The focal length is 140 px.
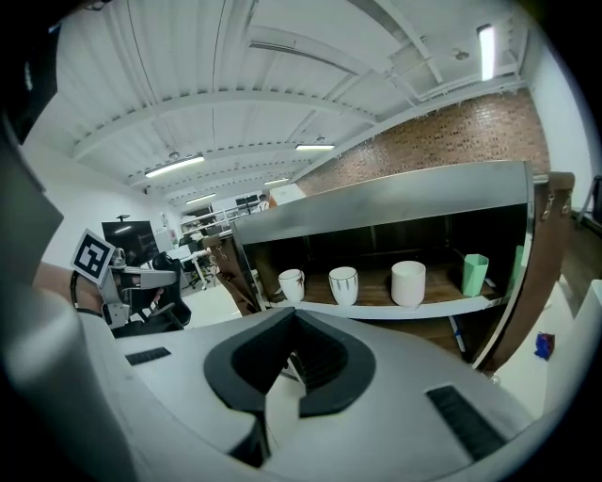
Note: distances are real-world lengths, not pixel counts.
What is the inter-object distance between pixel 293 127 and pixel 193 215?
4278mm

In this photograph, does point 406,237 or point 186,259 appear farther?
point 186,259

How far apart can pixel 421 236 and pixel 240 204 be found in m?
4.903

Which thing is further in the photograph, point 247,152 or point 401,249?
point 247,152

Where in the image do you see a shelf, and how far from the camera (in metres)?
[415,308], 0.273 metres

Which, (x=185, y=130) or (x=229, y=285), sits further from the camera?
(x=185, y=130)

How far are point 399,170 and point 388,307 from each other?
372.3 cm

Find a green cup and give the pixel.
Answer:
(475,273)

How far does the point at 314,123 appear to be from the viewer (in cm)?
267.1

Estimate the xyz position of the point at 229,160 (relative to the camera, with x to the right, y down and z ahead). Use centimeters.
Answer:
(-188.7, -213.2, 330.3)

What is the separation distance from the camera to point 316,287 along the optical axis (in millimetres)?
507

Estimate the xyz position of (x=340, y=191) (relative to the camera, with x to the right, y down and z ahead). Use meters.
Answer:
(0.073, -0.086, 0.242)

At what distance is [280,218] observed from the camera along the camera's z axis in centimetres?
31.8

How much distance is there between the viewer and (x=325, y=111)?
2077 millimetres

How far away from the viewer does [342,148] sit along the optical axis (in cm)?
374.7

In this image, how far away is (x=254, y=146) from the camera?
3.007 metres

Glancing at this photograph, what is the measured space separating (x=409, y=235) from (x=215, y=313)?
228.7 centimetres

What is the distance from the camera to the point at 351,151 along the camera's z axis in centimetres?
360.8

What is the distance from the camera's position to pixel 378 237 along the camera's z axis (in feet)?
2.090
